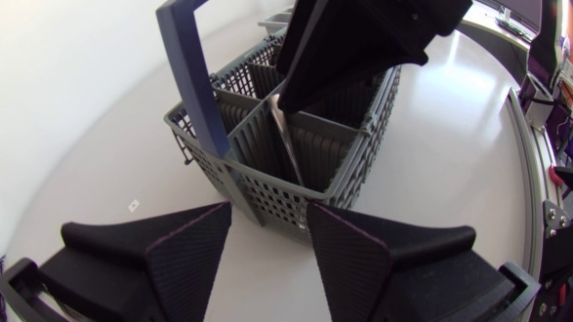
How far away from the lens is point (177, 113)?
0.570ft

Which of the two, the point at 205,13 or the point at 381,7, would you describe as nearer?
the point at 381,7

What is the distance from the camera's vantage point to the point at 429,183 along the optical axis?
0.22 metres

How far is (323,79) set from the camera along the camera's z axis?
11.0cm

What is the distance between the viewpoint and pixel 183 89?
0.10m

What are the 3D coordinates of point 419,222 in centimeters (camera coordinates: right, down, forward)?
(14.1, 6.6, 19.7)

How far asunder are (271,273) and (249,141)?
12.6 cm

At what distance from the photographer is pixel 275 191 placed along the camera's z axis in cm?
13.7

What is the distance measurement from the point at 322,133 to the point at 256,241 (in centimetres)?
12.7

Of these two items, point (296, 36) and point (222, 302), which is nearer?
point (296, 36)

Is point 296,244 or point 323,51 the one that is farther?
point 296,244

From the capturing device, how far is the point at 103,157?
0.33 meters

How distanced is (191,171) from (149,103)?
0.26 m

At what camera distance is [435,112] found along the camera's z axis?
0.29m

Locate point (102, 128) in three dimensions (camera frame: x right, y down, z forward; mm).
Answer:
(-441, -73, 395)

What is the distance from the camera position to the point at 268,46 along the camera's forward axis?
241 mm

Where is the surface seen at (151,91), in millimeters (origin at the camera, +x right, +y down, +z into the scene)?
(-331, -170, 454)

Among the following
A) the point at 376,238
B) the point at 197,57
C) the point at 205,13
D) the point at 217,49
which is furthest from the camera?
the point at 205,13

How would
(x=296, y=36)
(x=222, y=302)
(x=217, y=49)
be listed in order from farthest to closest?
(x=217, y=49), (x=222, y=302), (x=296, y=36)

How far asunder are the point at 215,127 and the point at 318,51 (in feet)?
0.22

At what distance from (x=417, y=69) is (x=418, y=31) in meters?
0.37

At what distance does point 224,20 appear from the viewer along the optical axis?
68.2 centimetres

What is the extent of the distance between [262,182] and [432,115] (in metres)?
0.30
